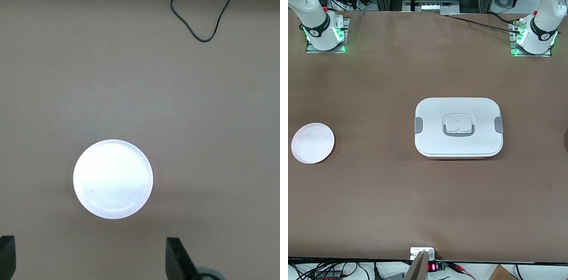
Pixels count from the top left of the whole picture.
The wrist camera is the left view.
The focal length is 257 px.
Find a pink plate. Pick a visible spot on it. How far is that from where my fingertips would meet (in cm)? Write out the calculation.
Where the fingertips would meet: at (93, 243), depth ≈ 16.4 cm
Pink plate: at (112, 178), depth ≈ 61.2 cm
Forward = object depth − fingertip depth = 61.2 − 16.4 = 44.8 cm
Right of the fingertips ≈ 1.7 cm
Down from the fingertips ≈ 0.8 cm
Distance = √(forward² + right² + down²) = √(44.8² + 1.7² + 0.8²) = 44.8 cm
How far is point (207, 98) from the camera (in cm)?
60.2
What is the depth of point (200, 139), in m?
0.605
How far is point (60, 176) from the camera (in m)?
0.624
